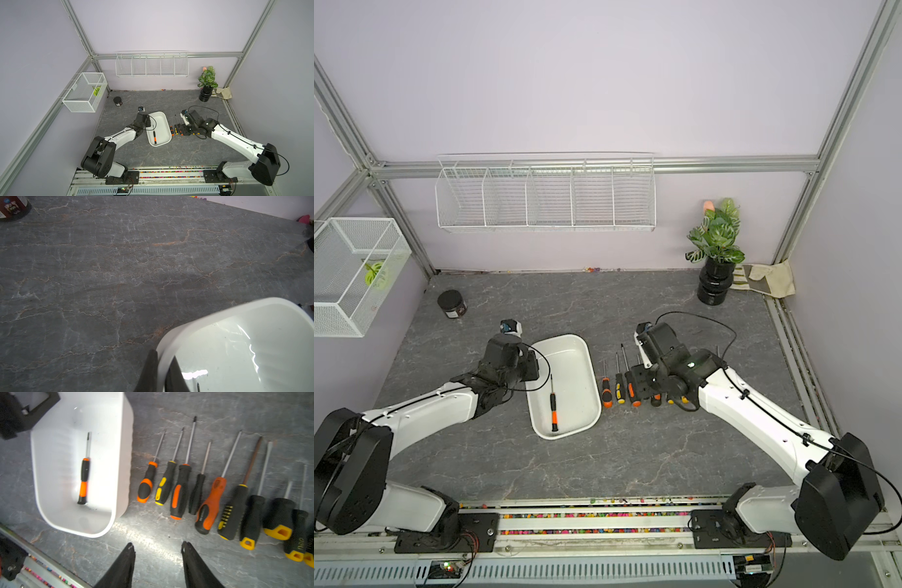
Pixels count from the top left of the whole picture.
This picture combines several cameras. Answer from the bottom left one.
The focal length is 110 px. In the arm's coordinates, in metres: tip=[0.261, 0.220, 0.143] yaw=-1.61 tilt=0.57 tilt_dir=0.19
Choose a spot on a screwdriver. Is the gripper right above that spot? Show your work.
Screwdriver: at (84, 480)
Where the gripper would land: (167, 520)
Gap right in the picture ~ -0.180 m
Gap up in the picture ~ 0.079 m
Picture right, in the arm's axes = (cos(yaw), sin(yaw)) = (cos(-1.61), sin(-1.61)) = (-0.039, -0.999)
Picture up, in the arm's axes = (-sin(yaw), cos(yaw)) = (0.999, -0.039)
Move = gap right * picture right + gap up * picture up = -0.180 * (-0.039, -0.999) + 0.079 * (0.999, -0.039) = (0.086, 0.177) m
Goal = tip + move = (0.261, 0.220) + (0.086, 0.177) = (0.347, 0.397) m
Length of the move = sqrt(0.086**2 + 0.177**2) = 0.197 m
Lined up (within 0.02 m)? 0.197 >= 0.02, so no
